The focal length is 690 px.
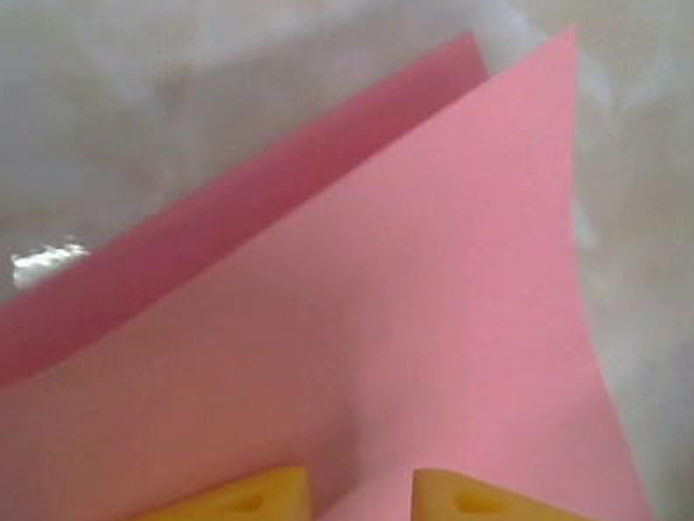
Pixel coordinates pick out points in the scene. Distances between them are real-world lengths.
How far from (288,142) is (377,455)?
47 mm

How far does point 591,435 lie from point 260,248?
0.264 ft

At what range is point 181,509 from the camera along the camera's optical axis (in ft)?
0.255

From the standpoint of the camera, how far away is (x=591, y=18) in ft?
0.421

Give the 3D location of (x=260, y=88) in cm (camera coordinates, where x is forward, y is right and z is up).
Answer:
(9.1, -1.1, 2.3)

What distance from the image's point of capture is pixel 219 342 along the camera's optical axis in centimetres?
8.7

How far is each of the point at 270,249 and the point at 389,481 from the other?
0.134ft

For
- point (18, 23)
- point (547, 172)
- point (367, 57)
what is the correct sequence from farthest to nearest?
1. point (547, 172)
2. point (367, 57)
3. point (18, 23)

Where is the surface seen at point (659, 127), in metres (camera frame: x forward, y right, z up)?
(0.143, 0.065, 0.028)

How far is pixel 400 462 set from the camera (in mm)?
105

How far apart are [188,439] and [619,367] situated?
3.59 inches

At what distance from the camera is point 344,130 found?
9.7cm

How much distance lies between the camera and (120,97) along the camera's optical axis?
8.1 centimetres

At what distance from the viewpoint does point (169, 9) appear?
0.273ft

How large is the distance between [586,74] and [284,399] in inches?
3.29

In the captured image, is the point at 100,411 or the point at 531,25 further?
the point at 531,25

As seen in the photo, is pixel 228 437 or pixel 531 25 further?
pixel 531 25

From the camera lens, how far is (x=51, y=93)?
76 mm

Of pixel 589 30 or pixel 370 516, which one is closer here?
pixel 370 516

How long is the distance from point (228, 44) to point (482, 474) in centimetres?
7.9

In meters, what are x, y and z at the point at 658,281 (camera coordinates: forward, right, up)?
(0.145, 0.066, -0.004)

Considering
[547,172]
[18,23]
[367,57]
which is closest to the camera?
[18,23]

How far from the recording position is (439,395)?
10.9cm
